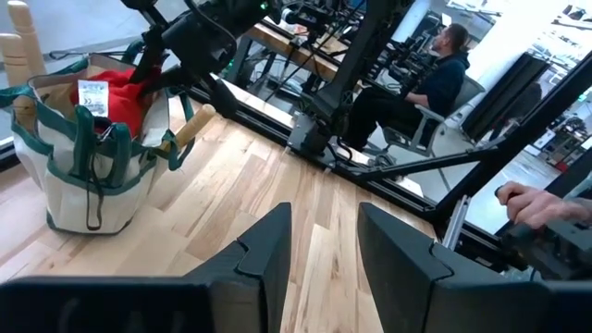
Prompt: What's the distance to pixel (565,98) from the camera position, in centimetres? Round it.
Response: 57 centimetres

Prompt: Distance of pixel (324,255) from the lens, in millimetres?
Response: 506 millimetres

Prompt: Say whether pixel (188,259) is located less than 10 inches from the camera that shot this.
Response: no

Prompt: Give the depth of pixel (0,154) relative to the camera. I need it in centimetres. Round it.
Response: 36 centimetres

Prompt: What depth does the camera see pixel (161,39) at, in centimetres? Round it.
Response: 33 centimetres

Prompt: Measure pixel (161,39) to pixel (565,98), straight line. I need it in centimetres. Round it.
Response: 71 centimetres

